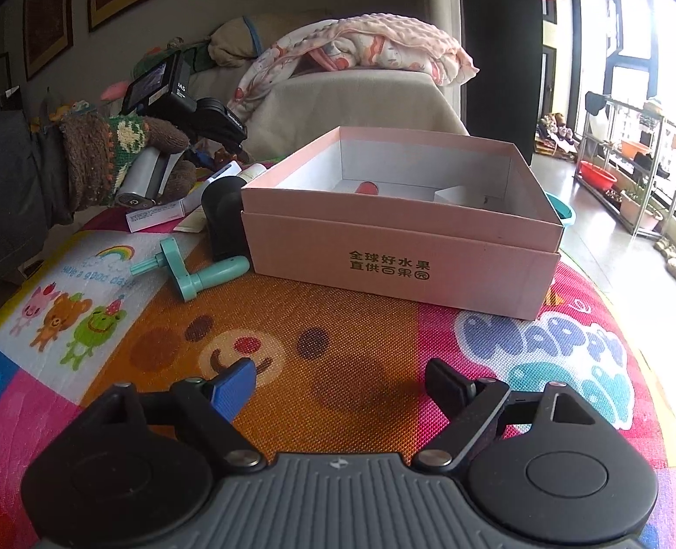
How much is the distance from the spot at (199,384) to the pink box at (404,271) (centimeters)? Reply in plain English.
Looks like 13.3 cm.
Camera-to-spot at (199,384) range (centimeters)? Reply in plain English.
That's 9.7 cm.
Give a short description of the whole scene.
A robot gripper is facing a colourful, cartoon-patterned surface with an open box and various small items on it. Behind them is a seat with a pale cover and bedding piled on top. On the right, a bright area with windows has a metal rack holding basins and other things.
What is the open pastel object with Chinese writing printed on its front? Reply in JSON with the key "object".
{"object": "cardboard box"}
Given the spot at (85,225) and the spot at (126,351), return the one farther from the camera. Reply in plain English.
I think the spot at (85,225).
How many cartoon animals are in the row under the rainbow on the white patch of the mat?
Three
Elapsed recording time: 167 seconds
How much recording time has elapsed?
The elapsed recording time is 167 seconds.
